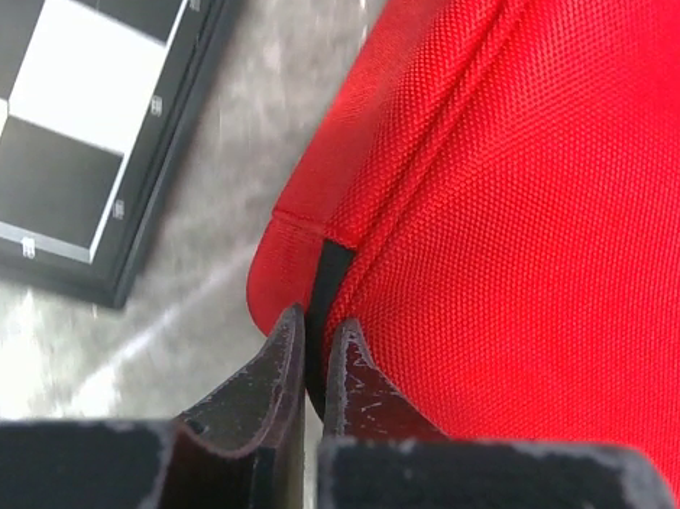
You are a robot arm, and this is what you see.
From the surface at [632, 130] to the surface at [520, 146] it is 0.037m.
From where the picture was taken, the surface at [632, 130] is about 0.157m away.
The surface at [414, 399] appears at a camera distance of 0.148m.
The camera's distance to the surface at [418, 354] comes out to 0.147m.
